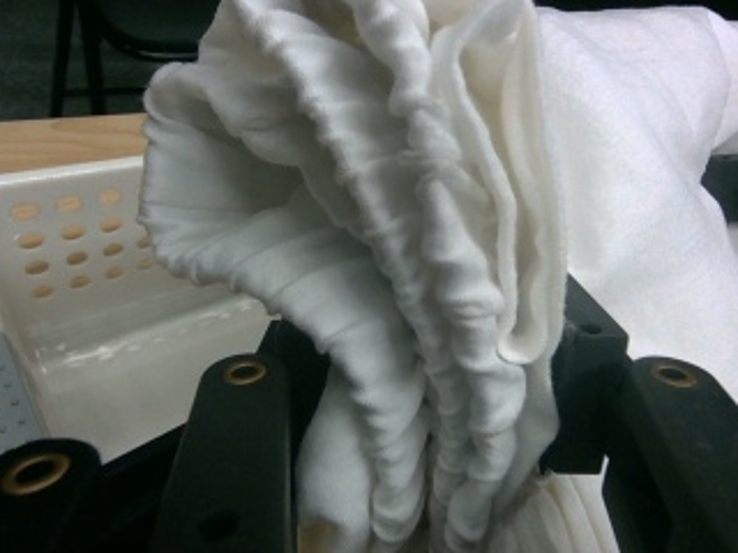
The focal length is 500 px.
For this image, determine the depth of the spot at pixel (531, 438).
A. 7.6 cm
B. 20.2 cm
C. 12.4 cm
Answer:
A
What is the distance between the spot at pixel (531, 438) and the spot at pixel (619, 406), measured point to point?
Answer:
1.4 cm
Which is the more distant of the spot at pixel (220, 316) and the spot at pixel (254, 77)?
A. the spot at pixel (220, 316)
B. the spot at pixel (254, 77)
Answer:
A
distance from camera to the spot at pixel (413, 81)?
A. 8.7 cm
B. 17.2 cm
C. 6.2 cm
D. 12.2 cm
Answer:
C
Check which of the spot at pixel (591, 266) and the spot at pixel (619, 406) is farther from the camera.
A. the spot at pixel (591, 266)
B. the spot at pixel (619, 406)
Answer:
A
